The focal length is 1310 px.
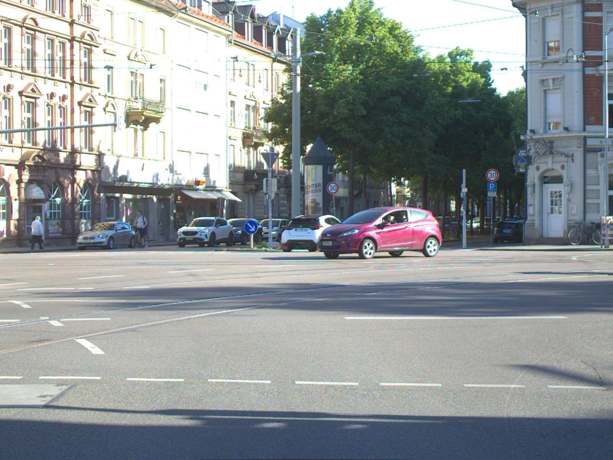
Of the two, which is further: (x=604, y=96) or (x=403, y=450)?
(x=604, y=96)

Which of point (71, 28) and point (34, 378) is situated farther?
point (71, 28)

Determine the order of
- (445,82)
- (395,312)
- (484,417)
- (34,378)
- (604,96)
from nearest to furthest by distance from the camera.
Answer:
(484,417), (34,378), (395,312), (604,96), (445,82)

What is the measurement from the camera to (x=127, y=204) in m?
79.2

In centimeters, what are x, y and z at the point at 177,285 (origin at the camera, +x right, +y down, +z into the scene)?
(-231, 98, 2349)

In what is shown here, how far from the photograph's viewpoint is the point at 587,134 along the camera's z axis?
189ft

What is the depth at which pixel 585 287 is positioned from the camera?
76.0ft

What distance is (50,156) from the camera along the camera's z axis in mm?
69124

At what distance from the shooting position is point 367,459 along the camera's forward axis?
7838 mm

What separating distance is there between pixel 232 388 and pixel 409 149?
6463 centimetres

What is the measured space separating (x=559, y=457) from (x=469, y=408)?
188 centimetres

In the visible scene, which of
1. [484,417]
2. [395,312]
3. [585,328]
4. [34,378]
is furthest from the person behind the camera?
[395,312]

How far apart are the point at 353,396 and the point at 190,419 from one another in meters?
1.81

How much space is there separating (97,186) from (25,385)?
66421 mm

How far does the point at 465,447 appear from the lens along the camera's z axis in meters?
8.33

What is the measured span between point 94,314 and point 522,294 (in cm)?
763

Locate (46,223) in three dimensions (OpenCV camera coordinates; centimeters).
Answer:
(-1283, -32, 6479)

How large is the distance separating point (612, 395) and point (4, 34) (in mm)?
58227

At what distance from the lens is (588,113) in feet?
189

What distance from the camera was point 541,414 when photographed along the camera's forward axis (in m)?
9.64

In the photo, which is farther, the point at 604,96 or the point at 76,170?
the point at 76,170

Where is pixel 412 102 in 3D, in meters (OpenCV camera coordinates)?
(5.61, -6.65, 69.29)

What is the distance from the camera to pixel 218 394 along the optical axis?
10214 mm
